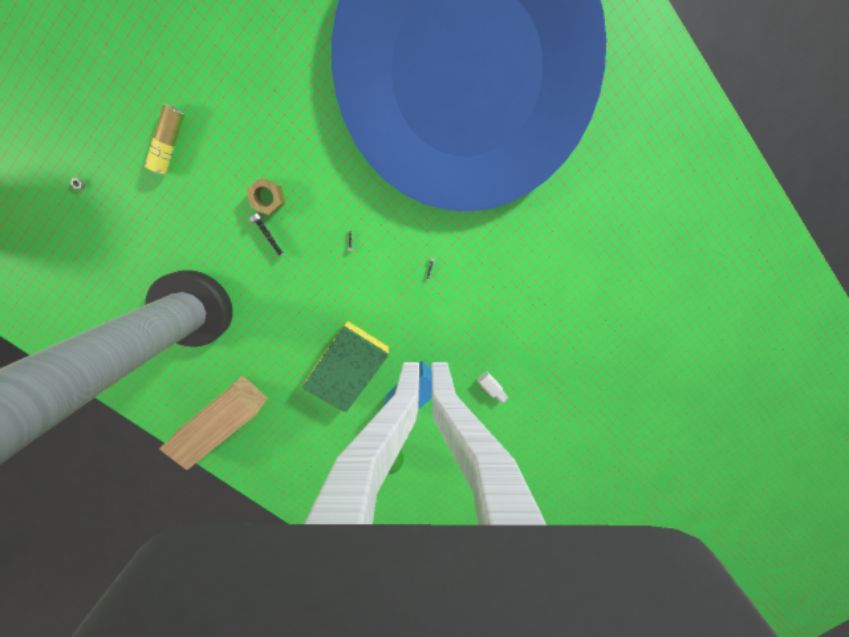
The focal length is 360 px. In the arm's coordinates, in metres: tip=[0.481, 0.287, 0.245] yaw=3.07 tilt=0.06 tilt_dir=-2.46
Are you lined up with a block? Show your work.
Block: pixel (214, 424)
Where the gripper would land: (415, 271)
Gap right in the picture ≈ -0.249 m
Gap up in the picture ≈ -0.179 m
Picture right, in the arm's axes = (cos(yaw), sin(yaw)) = (cos(3.07), sin(3.07)) = (-0.997, 0.072)
Picture up, in the arm's axes = (-sin(yaw), cos(yaw)) = (-0.072, -0.997)
Move = gap right * picture right + gap up * picture up = -0.249 * (-0.997, 0.072) + (-0.179) * (-0.072, -0.997) = (0.261, 0.161) m
Goal = tip + move = (0.481, 0.287) + (0.261, 0.161) = (0.742, 0.448) m
Length of the move = sqrt(0.261^2 + 0.161^2) = 0.307 m
Lined up (within 0.02 m)? 0.307 >= 0.02, so no
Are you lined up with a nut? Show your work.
Nut: pixel (256, 199)
Where the gripper would land: (415, 271)
Gap right in the picture ≈ -0.171 m
Gap up in the picture ≈ 0.082 m
Picture right, in the arm's axes = (cos(yaw), sin(yaw)) = (cos(3.07), sin(3.07)) = (-0.997, 0.072)
Picture up, in the arm's axes = (-sin(yaw), cos(yaw)) = (-0.072, -0.997)
Move = gap right * picture right + gap up * picture up = -0.171 * (-0.997, 0.072) + 0.082 * (-0.072, -0.997) = (0.165, -0.094) m
Goal = tip + move = (0.481, 0.287) + (0.165, -0.094) = (0.646, 0.193) m
Length of the move = sqrt(0.165^2 + (-0.094)^2) = 0.190 m
Lined up (within 0.02 m)? 0.190 >= 0.02, so no
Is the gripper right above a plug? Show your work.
Plug: pixel (492, 386)
Where the gripper would land: (415, 271)
Gap right in the picture ≈ 0.099 m
Gap up in the picture ≈ -0.150 m
Picture right, in the arm's axes = (cos(yaw), sin(yaw)) = (cos(3.07), sin(3.07)) = (-0.997, 0.072)
Picture up, in the arm's axes = (-sin(yaw), cos(yaw)) = (-0.072, -0.997)
Move = gap right * picture right + gap up * picture up = 0.099 * (-0.997, 0.072) + (-0.150) * (-0.072, -0.997) = (-0.088, 0.157) m
Goal = tip + move = (0.481, 0.287) + (-0.088, 0.157) = (0.393, 0.444) m
Length of the move = sqrt((-0.088)^2 + 0.157^2) = 0.180 m
Lined up (within 0.02 m)? 0.180 >= 0.02, so no
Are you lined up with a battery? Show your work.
Battery: pixel (165, 140)
Where the gripper would land: (415, 271)
Gap right in the picture ≈ -0.252 m
Gap up in the picture ≈ 0.138 m
Picture right, in the arm's axes = (cos(yaw), sin(yaw)) = (cos(3.07), sin(3.07)) = (-0.997, 0.072)
Picture up, in the arm's axes = (-sin(yaw), cos(yaw)) = (-0.072, -0.997)
Move = gap right * picture right + gap up * picture up = -0.252 * (-0.997, 0.072) + 0.138 * (-0.072, -0.997) = (0.241, -0.156) m
Goal = tip + move = (0.481, 0.287) + (0.241, -0.156) = (0.722, 0.131) m
Length of the move = sqrt(0.241^2 + (-0.156)^2) = 0.287 m
Lined up (within 0.02 m)? 0.287 >= 0.02, so no
